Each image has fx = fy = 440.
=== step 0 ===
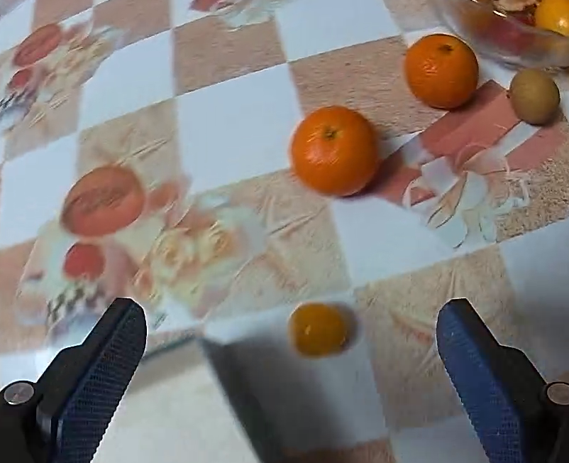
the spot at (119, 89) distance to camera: 24.8 cm
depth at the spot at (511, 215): 17.8 cm
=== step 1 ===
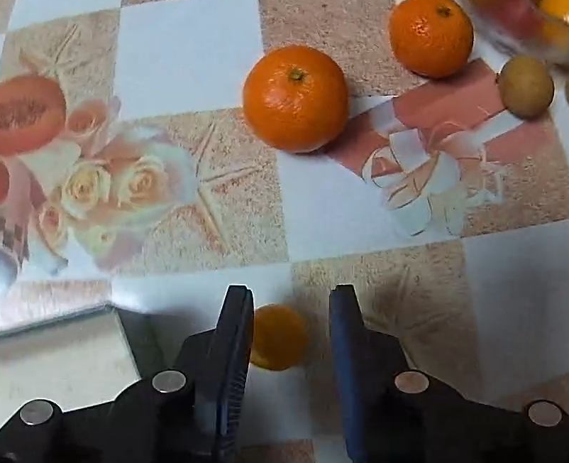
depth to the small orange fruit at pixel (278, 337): 12.7 cm
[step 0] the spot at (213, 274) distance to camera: 19.8 cm
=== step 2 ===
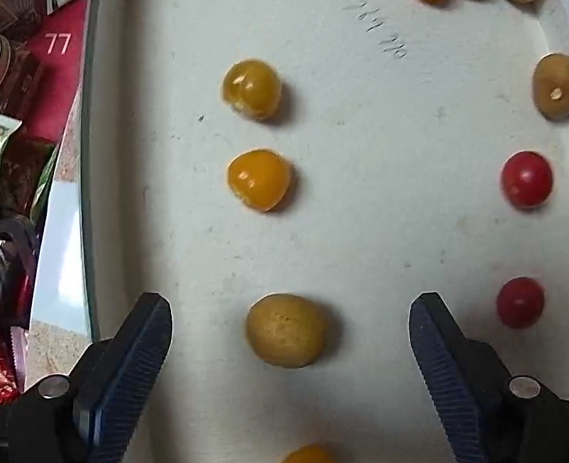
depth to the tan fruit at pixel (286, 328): 14.1 cm
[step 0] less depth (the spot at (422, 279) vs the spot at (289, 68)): the spot at (422, 279)
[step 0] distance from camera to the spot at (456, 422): 15.5 cm
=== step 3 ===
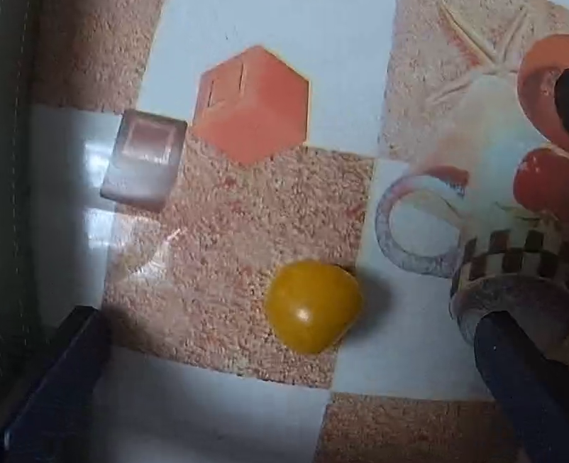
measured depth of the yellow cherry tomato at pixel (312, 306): 9.6 cm
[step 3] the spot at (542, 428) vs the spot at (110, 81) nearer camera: the spot at (542, 428)
